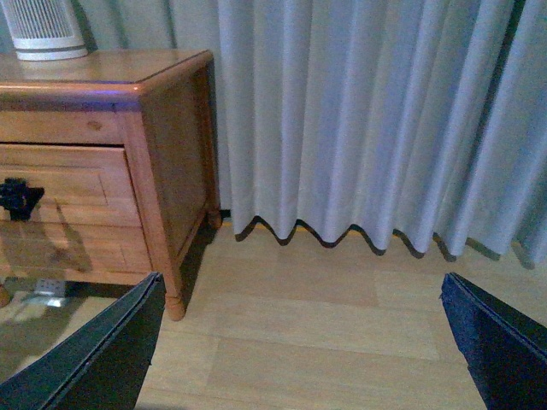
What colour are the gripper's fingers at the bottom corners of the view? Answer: Dark blue or black
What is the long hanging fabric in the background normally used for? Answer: Covering a window or blocking light
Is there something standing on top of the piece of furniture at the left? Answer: Yes, an object is standing on top of it.
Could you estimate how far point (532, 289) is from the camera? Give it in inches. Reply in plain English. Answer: About 32.0in.
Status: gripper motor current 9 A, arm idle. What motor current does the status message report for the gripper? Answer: 9 A
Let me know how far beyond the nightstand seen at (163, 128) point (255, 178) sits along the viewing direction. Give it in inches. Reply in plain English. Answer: That's about 14.0in.
